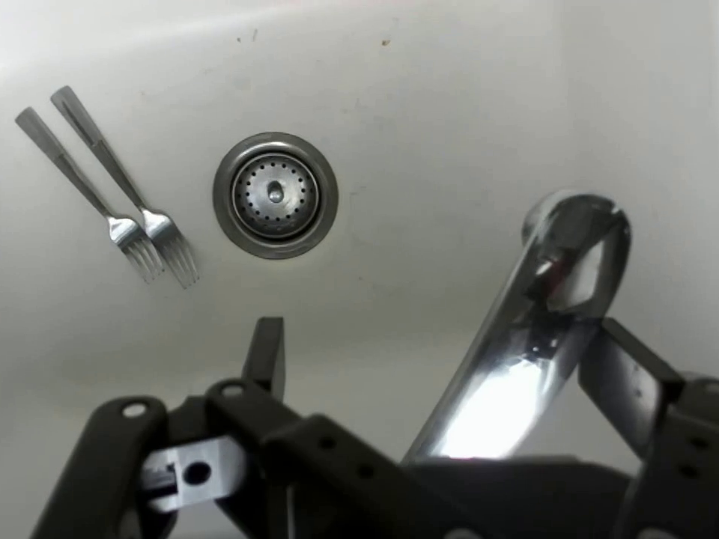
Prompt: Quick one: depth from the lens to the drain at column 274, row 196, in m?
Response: It's 0.499m away.

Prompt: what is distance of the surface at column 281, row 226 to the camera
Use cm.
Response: Roughly 50.2cm from the viewpoint.

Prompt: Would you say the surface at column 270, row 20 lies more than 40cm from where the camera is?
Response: yes

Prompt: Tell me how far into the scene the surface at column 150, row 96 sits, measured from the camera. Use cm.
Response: Looks like 47.9cm.

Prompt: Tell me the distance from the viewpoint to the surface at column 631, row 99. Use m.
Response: Roughly 0.406m.

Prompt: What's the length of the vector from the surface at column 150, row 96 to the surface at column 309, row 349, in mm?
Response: Estimated: 268mm.

